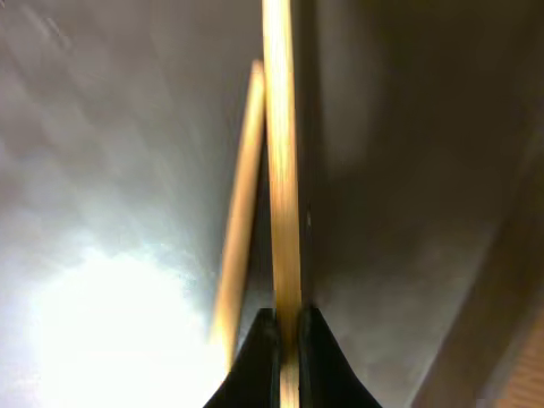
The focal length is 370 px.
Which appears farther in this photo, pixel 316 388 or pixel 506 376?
pixel 506 376

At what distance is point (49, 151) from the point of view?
11.1 centimetres

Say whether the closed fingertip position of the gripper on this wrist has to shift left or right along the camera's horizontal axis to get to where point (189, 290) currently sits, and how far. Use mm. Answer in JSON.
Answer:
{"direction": "left", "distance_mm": 31}

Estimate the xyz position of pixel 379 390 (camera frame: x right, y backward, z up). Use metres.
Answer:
(0.037, -0.123, -0.064)

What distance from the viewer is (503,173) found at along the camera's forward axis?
4.61 inches

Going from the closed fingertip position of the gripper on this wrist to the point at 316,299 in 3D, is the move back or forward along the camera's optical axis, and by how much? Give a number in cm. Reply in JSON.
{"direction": "forward", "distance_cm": 2.4}

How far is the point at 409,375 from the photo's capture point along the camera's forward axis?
12.3 centimetres

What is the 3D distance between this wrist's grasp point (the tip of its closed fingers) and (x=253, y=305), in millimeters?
25

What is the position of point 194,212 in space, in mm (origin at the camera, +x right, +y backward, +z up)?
(-24, -115, -3)

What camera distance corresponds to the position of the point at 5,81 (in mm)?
109

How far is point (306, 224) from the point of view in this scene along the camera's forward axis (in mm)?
116

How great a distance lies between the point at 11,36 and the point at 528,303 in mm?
183

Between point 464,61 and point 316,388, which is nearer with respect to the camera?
point 316,388

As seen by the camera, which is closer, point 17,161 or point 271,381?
point 271,381

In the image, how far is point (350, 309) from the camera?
0.393 ft

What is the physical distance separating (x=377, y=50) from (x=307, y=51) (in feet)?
0.07

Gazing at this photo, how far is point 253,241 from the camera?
11.5cm

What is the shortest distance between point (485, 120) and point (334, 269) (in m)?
0.07

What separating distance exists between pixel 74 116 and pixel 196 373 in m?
0.09

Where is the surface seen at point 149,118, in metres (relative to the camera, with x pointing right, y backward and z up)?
(-0.037, -0.112, 0.026)

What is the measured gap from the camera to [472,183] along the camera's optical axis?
0.12 metres

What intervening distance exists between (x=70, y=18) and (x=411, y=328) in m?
0.14

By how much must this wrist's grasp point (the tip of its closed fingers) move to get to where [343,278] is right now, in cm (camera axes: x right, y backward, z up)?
(1.9, -2.4, 1.0)

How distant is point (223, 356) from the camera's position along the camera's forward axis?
119 millimetres

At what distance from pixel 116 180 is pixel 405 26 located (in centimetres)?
10.1
